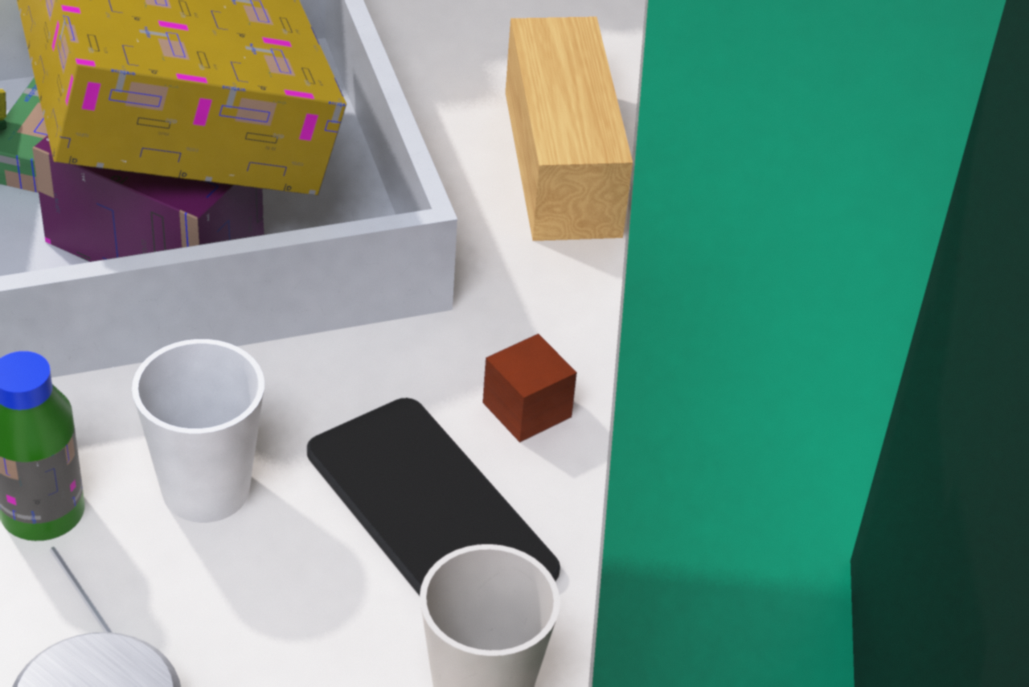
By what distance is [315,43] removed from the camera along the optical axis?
1.24 m

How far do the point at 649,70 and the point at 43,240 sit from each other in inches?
56.16

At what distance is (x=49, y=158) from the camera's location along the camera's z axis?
48.13 inches

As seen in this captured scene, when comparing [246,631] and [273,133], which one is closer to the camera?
[246,631]

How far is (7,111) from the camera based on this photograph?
136.9 centimetres

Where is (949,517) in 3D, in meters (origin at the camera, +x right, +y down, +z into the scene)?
(0.334, 0.134, 1.563)

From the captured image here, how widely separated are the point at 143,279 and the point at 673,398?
3.576ft

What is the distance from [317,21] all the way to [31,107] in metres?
0.22

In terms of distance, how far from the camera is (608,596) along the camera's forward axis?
1987 millimetres

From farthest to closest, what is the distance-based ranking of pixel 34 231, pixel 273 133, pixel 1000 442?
pixel 1000 442
pixel 34 231
pixel 273 133

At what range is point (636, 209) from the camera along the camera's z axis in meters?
2.40

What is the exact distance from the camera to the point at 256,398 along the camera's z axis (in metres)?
1.08

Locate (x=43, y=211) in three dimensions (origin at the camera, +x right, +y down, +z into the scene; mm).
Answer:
(-292, -82, 1259)

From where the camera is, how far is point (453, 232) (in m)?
1.22

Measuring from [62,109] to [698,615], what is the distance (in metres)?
1.02

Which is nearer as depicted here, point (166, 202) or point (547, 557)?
point (547, 557)

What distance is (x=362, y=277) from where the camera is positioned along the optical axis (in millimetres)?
1219

